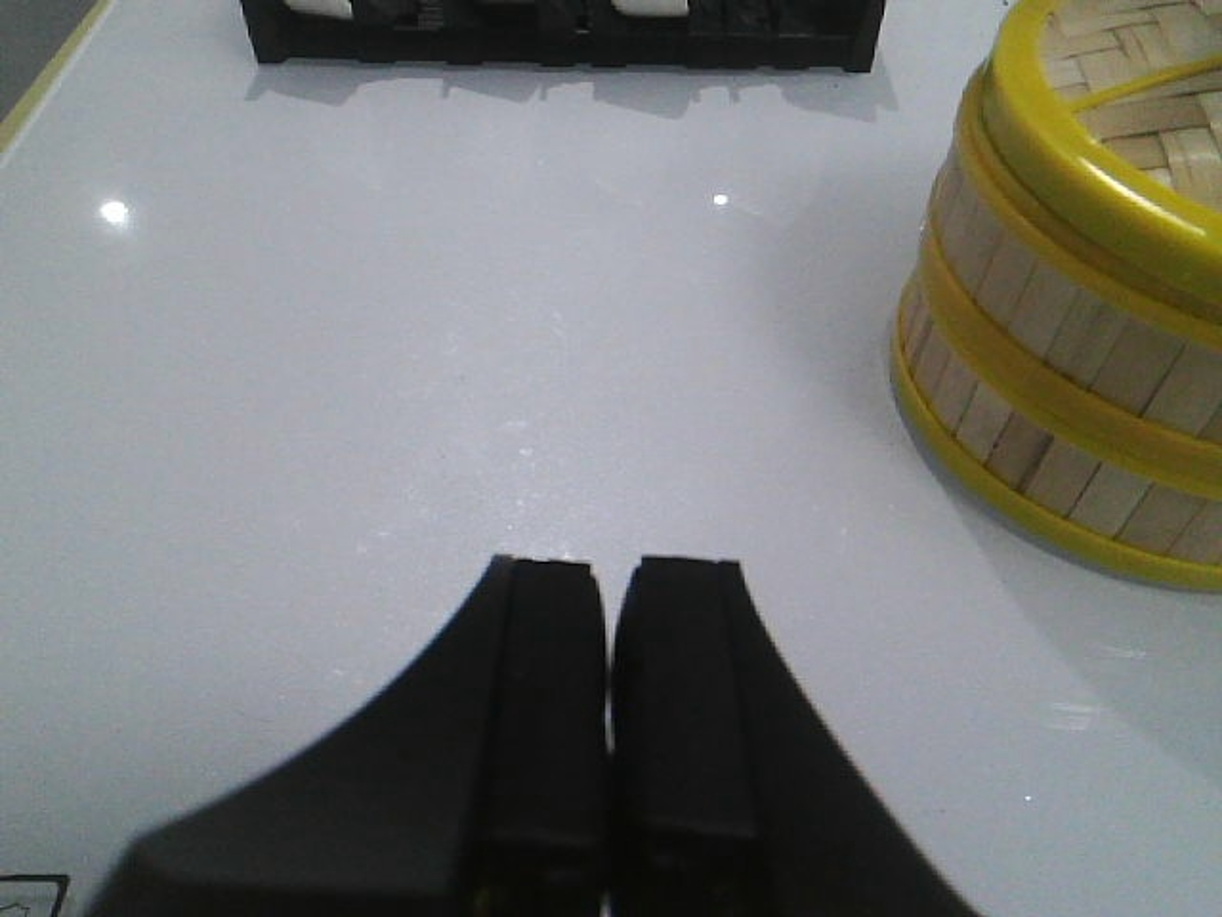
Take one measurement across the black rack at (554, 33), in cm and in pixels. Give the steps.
Real span ~ 39.9 cm
Edge pixels: (251, 36), (877, 36)
Span in the image = 877 - 251 = 626 px
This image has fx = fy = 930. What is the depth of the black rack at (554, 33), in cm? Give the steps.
Distance from the camera = focal length * real span / span in the image = 930 * 39.9 / 626 = 59.3 cm
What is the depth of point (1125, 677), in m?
0.339
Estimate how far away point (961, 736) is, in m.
0.323
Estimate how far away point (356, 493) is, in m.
0.386
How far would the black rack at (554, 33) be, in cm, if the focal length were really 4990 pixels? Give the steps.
Distance from the camera = focal length * real span / span in the image = 4990 * 39.9 / 626 = 318.1 cm
